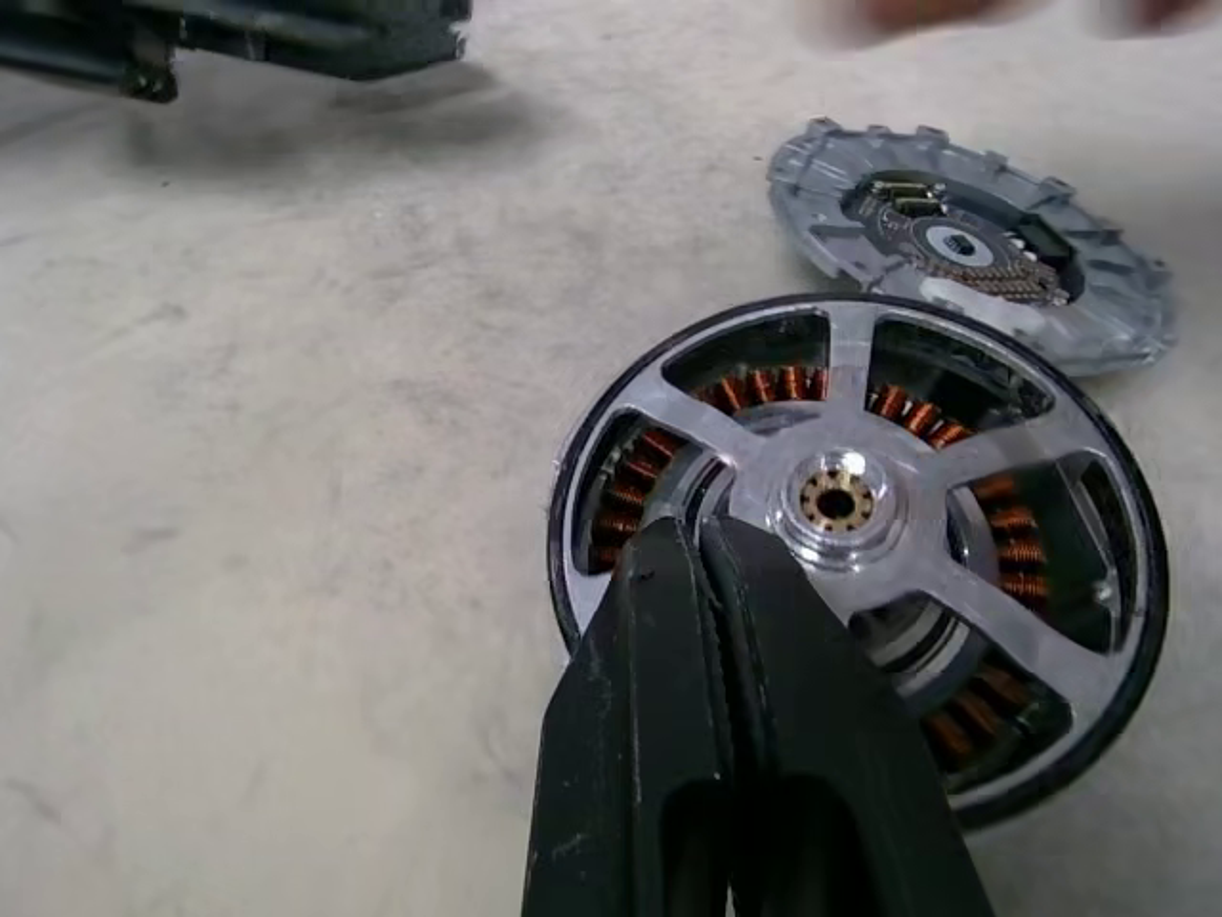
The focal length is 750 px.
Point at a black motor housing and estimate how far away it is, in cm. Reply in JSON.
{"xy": [573, 499], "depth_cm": 12.4}
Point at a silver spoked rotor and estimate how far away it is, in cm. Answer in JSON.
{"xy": [841, 499], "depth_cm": 12.3}
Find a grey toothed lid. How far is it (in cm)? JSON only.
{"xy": [976, 241], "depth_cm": 16.7}
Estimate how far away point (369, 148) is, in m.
0.203
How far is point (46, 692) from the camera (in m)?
0.139
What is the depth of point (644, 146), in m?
0.202
